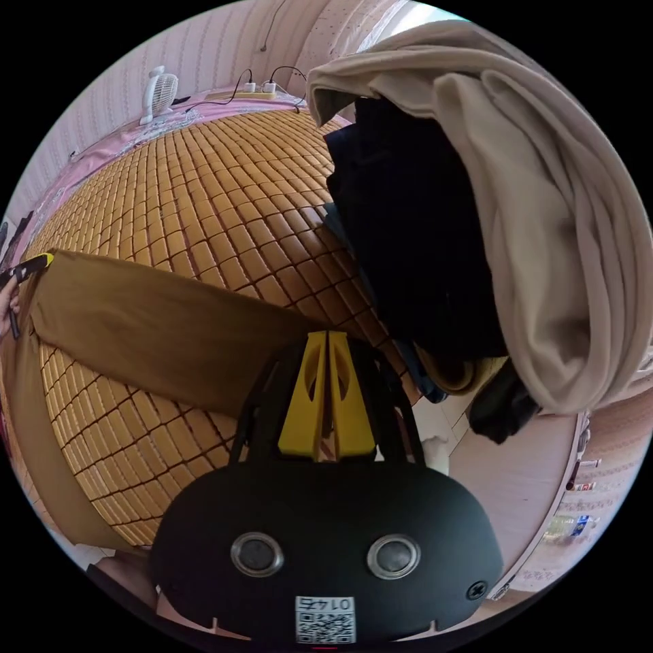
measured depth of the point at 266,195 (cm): 24.2
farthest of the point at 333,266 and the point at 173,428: point at 333,266
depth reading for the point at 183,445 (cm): 14.0
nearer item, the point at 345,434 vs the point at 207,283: point at 345,434
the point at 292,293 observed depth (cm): 21.0
